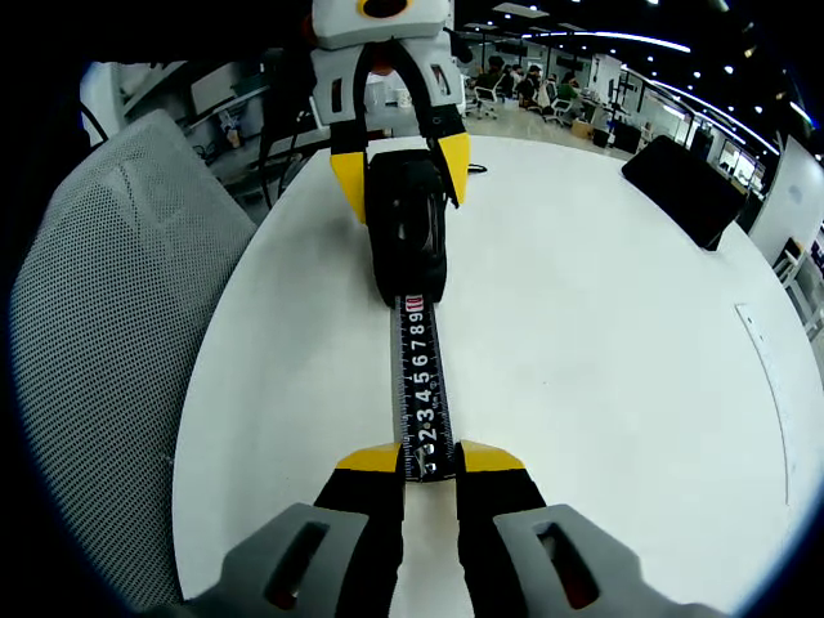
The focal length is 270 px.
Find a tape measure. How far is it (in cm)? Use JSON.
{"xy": [428, 443], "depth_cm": 11.0}
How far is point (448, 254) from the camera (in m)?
0.213
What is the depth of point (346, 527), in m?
0.050
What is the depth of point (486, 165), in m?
0.334
